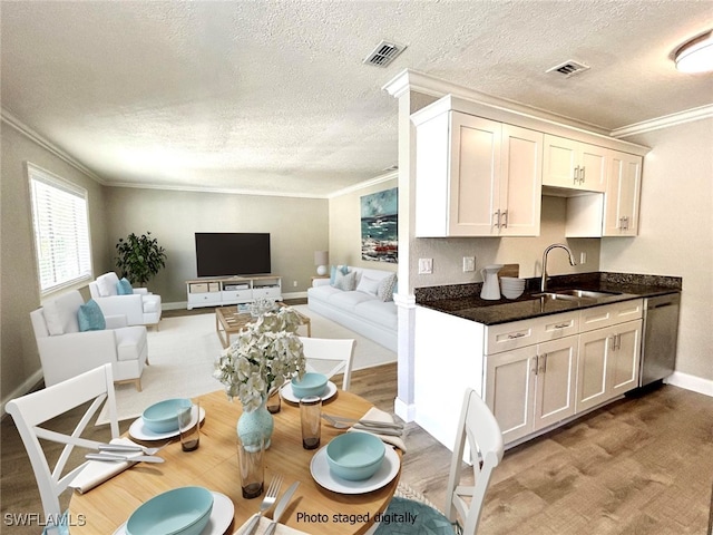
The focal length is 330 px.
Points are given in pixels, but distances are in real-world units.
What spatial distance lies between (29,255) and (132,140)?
1.57 meters

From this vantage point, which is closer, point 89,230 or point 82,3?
point 82,3

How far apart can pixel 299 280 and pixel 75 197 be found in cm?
442

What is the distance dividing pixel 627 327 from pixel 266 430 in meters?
2.98

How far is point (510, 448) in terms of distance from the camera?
2.20 m

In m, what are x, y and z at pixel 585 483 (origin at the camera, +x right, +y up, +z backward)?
(1.33, -1.25, -1.89)

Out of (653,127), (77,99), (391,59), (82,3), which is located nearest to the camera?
(82,3)

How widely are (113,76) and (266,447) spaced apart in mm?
2706

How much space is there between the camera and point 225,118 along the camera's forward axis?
307cm

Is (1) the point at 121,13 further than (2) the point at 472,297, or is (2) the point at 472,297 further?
(2) the point at 472,297

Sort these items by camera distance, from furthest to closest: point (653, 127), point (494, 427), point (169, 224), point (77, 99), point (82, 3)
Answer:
point (169, 224) → point (653, 127) → point (77, 99) → point (82, 3) → point (494, 427)

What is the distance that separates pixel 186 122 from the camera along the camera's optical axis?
3135 millimetres

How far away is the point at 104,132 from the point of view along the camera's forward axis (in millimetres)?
3414

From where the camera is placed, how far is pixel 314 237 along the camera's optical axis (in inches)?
319

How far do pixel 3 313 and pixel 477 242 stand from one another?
13.4 ft

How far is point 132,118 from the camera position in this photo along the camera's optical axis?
3.06 meters

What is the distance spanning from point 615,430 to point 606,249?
2043mm

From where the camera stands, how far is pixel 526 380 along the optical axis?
2111 mm

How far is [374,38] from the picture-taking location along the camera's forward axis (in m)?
1.87

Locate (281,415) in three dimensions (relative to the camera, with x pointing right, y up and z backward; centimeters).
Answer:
(-30, -60, -131)

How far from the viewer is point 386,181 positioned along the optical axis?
19.6ft

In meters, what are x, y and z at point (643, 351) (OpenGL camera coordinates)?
(2.46, -0.72, -2.79)

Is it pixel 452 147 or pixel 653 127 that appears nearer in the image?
pixel 452 147
